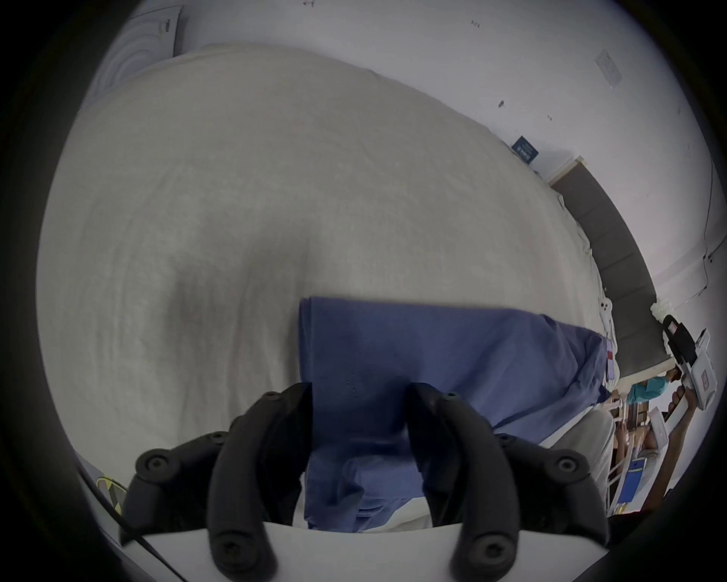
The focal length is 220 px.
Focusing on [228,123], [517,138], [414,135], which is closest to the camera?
[228,123]

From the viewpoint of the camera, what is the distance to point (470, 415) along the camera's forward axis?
0.066 metres

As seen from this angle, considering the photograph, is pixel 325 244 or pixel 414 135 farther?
pixel 414 135

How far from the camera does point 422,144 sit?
276 mm

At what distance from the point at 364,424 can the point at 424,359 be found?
0.190 ft

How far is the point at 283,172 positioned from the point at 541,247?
0.471 m

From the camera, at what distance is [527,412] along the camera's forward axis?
0.499 ft

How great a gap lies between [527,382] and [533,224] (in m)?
0.382

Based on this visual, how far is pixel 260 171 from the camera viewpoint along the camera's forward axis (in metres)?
0.148

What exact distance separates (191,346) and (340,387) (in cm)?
8.7

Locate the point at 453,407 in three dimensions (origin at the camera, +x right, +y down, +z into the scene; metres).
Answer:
(0.036, 0.046, 0.073)

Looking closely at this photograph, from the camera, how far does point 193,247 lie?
0.108 meters

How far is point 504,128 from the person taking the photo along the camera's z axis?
73.7cm

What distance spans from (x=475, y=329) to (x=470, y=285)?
0.156 ft

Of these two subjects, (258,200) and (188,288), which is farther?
(258,200)

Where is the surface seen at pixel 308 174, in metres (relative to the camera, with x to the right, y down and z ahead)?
(-0.048, -0.102, 0.165)

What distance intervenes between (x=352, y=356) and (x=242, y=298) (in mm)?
72

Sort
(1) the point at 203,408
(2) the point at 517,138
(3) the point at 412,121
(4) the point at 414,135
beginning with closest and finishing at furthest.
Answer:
(1) the point at 203,408 → (4) the point at 414,135 → (3) the point at 412,121 → (2) the point at 517,138

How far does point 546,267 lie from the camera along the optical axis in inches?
12.40

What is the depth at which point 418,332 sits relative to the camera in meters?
0.140

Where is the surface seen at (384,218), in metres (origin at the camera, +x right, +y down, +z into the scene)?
(0.018, -0.063, 0.178)

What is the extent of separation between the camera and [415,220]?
0.193m

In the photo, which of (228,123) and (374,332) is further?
(228,123)
